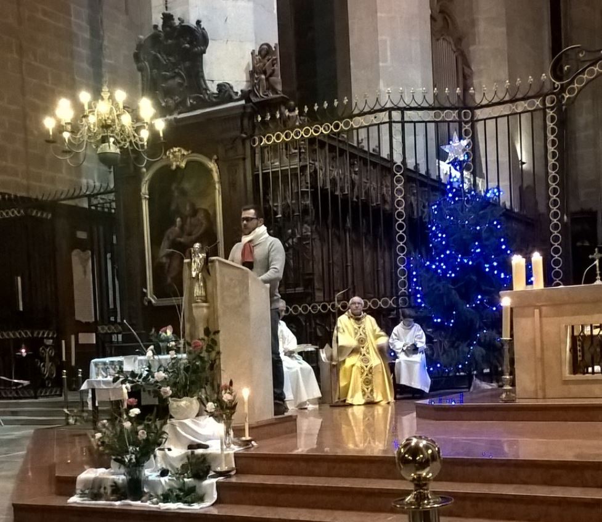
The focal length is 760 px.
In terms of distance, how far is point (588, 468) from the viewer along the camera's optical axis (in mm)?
4492

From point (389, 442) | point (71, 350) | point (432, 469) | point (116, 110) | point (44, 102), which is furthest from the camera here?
point (44, 102)

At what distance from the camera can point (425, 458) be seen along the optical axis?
6.32 feet

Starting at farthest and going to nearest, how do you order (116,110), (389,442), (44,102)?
(44,102) → (116,110) → (389,442)

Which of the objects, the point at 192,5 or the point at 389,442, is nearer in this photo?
the point at 389,442

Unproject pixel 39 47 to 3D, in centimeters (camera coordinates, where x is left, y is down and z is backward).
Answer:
(533, -436, -1553)

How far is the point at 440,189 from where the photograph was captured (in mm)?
10945

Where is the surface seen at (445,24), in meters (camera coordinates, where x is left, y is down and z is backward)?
(-3.40, -5.53, -17.86)

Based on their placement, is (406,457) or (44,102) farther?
(44,102)

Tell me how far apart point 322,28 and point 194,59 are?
246 inches

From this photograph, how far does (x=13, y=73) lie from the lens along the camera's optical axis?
49.2 feet

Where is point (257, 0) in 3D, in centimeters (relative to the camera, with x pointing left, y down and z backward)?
(66, -399, -1166)

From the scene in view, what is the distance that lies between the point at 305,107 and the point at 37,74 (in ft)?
25.0

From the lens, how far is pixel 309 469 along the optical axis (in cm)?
534

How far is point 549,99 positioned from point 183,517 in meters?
6.74

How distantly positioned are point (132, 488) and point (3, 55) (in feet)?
38.9

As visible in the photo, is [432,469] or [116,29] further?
[116,29]

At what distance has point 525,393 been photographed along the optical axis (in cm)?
658

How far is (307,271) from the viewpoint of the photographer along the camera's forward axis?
1042cm

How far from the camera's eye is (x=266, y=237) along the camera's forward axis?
6.92m

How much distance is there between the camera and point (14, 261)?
13.5 meters

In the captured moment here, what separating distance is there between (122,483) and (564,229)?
6.04m

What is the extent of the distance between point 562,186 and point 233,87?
493 centimetres
